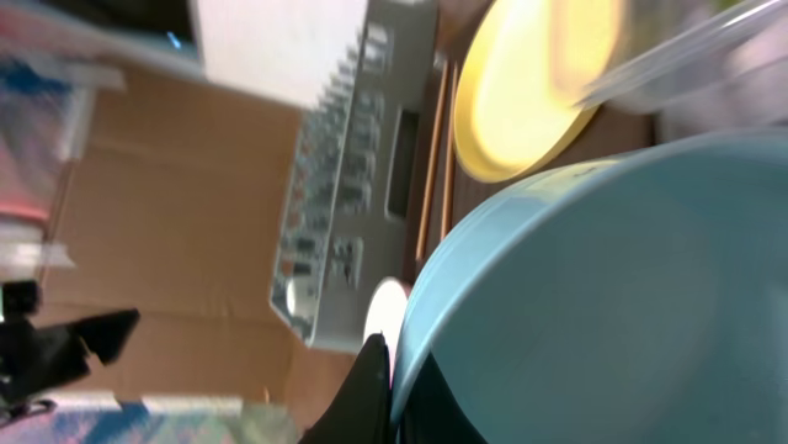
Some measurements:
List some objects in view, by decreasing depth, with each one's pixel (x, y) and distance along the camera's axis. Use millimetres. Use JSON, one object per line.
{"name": "cardboard box", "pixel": [170, 210], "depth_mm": 999}
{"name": "gray dish rack", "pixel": [342, 225], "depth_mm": 485}
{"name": "wooden chopstick", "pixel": [447, 201], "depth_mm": 416}
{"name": "yellow plate", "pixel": [511, 117], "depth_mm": 333}
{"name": "clear plastic container", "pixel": [704, 65], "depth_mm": 192}

